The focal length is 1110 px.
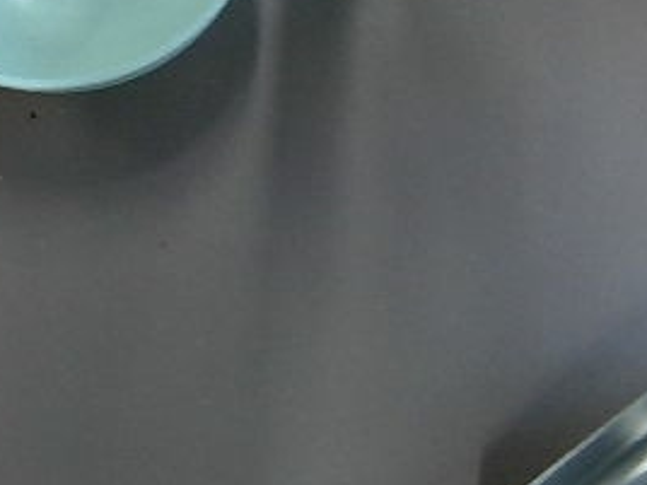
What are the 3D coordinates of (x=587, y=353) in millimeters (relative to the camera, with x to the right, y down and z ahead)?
(96, 40, 417)

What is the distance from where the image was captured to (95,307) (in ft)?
1.346

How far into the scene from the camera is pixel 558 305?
1.370 ft

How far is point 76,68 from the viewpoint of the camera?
0.410 metres

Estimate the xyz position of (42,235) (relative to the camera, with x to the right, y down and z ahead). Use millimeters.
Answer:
(-106, -3, 413)

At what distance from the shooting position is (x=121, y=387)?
1.336 feet

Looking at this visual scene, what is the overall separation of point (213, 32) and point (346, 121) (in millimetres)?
62

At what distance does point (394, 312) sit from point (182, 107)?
0.365 ft

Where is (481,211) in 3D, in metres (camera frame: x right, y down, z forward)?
(0.058, -0.012, 0.421)

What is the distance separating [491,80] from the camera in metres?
0.427

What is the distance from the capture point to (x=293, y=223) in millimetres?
417

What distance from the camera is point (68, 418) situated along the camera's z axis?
40.5 centimetres

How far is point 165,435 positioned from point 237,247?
7.4 cm

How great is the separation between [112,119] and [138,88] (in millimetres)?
16

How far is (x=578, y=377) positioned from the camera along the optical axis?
41.6cm

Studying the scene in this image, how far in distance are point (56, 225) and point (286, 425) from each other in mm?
113

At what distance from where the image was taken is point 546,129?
42.5cm

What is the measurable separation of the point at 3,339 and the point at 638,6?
271mm
